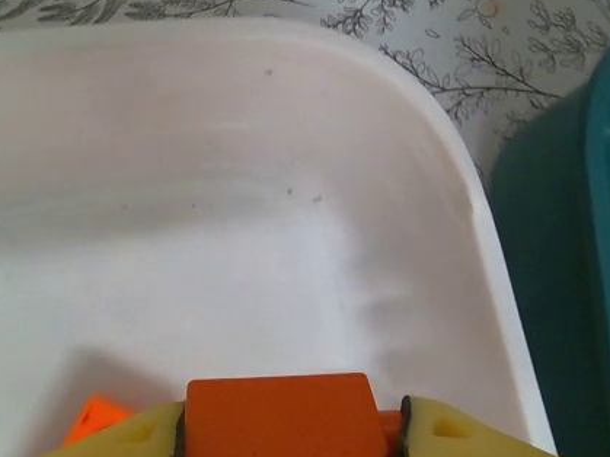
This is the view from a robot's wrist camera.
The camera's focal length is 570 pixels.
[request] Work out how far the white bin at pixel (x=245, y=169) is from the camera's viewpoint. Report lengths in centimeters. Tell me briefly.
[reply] About 17.7 cm.
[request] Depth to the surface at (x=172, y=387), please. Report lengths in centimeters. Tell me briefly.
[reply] Estimated at 16.4 cm.
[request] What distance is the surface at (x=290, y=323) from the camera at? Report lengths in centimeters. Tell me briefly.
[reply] The surface at (x=290, y=323) sits about 17.6 cm away.
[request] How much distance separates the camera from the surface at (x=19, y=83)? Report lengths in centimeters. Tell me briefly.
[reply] The depth is 12.0 cm.
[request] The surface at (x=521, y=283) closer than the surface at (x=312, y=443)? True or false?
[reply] False.
